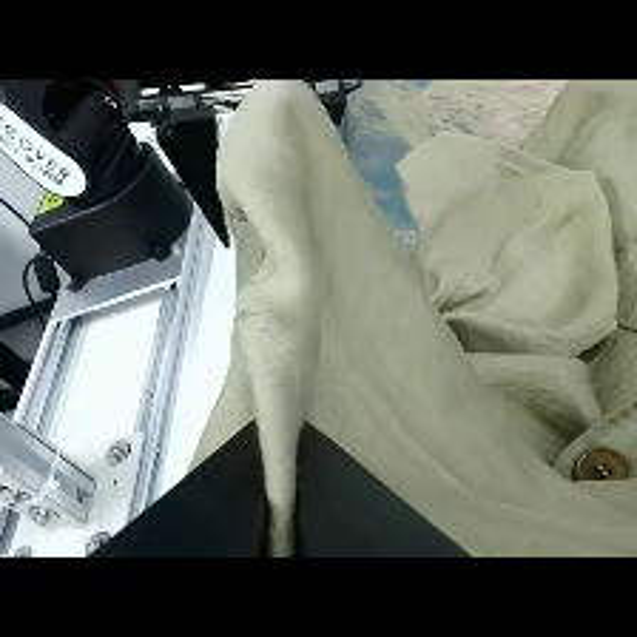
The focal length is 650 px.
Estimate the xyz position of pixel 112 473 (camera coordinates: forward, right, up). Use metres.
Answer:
(0.505, -0.127, -0.093)

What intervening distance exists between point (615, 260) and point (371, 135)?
30.0 centimetres

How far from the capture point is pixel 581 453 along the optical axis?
33.8 centimetres

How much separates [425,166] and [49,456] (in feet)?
1.25

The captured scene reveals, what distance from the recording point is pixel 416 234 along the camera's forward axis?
1.705 feet

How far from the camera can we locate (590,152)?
0.49 m

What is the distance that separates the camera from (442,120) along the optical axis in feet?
2.00

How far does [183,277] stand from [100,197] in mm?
104

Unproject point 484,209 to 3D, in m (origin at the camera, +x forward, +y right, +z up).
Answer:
(0.496, 0.158, 0.110)

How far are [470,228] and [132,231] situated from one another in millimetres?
320

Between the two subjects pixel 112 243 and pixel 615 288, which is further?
pixel 112 243

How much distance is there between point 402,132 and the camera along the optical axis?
0.63 meters

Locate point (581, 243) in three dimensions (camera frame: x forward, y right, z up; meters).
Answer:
(0.435, 0.203, 0.074)

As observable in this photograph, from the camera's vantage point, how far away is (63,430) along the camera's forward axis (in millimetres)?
569

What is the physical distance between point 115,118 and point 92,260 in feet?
0.48

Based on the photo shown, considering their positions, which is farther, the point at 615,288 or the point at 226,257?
the point at 226,257

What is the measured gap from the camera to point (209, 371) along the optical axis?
1.747ft

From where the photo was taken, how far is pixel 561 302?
412 mm

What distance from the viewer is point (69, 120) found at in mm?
541

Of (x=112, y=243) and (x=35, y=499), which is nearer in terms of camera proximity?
(x=35, y=499)

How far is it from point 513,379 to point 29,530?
0.37 meters
